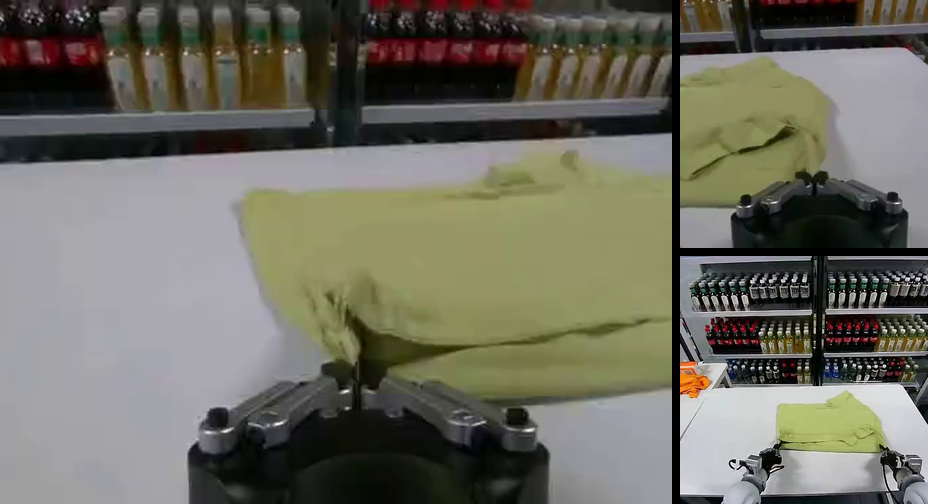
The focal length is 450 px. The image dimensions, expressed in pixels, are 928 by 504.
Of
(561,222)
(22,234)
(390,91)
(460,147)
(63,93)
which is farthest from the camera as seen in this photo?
(390,91)

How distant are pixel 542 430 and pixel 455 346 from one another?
5.5cm

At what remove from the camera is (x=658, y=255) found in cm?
34.3

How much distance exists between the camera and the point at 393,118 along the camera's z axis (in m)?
1.093

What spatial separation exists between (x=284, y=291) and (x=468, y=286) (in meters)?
0.124

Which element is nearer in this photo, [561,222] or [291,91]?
[561,222]

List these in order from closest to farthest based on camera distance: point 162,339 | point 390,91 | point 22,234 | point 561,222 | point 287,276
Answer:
1. point 162,339
2. point 287,276
3. point 22,234
4. point 561,222
5. point 390,91

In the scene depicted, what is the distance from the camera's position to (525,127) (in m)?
1.388

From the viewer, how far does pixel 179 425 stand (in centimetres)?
20.9

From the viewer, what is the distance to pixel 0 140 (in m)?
1.087

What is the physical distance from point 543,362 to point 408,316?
72mm

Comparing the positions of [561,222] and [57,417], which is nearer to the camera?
[57,417]

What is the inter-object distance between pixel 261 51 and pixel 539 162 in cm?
68.6

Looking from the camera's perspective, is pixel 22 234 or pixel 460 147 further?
pixel 460 147

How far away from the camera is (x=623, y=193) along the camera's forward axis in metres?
0.466

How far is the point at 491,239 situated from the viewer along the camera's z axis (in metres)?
0.373

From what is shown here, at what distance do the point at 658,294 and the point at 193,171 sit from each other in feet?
1.405

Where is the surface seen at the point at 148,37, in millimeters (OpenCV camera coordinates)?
(-385, -439, 918)

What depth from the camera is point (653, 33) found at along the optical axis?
46.70 inches

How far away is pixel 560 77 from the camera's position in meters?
1.174

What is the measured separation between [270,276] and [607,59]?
1257 millimetres

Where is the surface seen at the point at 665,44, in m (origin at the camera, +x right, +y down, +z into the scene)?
(0.870, -0.547, 1.211)

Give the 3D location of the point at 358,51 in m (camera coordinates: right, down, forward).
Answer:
(0.047, -0.408, 0.924)
